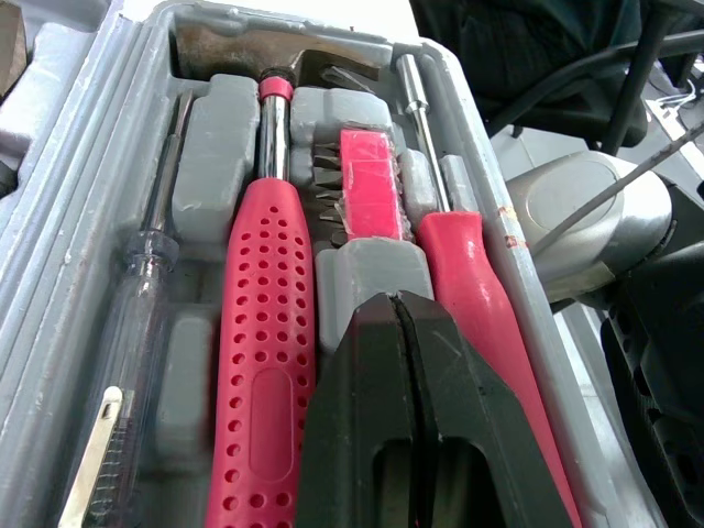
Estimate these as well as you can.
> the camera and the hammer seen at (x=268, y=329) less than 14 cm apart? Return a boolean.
true
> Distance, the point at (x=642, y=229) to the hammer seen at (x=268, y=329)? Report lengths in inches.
8.7 in or so.
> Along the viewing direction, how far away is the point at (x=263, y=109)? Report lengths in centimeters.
Estimated at 14.1 cm.
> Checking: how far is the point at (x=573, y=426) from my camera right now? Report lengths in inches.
4.0 in or so.
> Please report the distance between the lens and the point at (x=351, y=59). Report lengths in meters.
About 0.165 m from the camera.
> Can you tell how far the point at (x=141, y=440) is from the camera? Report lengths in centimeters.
Close to 8.5 cm.
